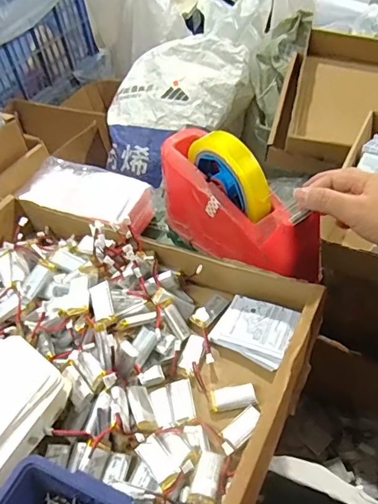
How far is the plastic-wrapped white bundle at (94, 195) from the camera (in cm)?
53.6
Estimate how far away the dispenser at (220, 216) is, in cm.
43.8
